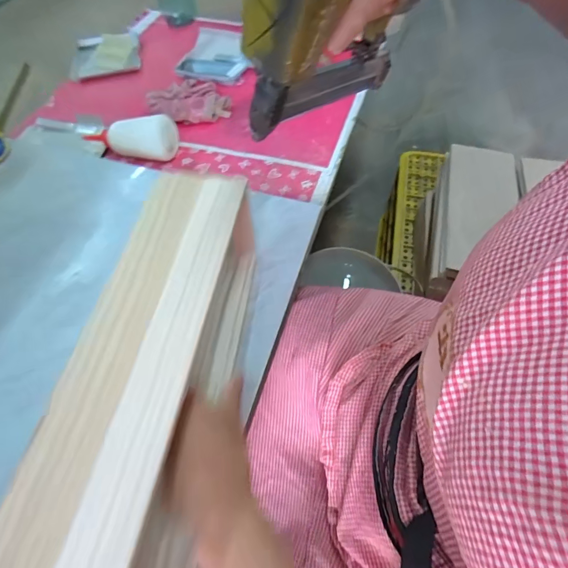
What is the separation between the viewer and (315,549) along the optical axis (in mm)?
416

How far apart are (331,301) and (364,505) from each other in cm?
25.4

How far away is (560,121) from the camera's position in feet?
5.31

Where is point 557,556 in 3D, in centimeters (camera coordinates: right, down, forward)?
(9.3, 9.2, 12.4)

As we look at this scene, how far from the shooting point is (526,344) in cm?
17.5

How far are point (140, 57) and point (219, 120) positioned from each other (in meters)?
0.28

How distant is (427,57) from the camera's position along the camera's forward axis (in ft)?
6.04

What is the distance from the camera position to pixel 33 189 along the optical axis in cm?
53.6

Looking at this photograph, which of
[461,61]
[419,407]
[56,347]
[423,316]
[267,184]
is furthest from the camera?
[461,61]

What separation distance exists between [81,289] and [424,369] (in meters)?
0.40

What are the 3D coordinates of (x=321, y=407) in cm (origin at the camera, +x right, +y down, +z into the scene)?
(4.8, 15.6, 46.5)

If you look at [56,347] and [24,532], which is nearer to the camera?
[24,532]

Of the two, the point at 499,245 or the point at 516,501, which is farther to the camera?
the point at 499,245

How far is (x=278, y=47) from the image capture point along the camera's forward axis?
10.21 inches

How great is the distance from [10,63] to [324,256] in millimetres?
852

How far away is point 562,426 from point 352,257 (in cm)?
72.7

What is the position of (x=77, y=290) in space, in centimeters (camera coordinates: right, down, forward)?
(-25.2, 0.8, 44.8)

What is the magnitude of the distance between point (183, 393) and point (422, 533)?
21.4 centimetres

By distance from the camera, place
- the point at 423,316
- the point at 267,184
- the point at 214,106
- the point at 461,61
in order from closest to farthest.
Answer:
the point at 423,316
the point at 267,184
the point at 214,106
the point at 461,61

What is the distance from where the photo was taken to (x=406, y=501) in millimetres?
302

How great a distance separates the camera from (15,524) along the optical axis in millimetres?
213

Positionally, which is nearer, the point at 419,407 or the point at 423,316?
the point at 419,407

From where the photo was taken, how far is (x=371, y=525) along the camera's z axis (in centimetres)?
34.2
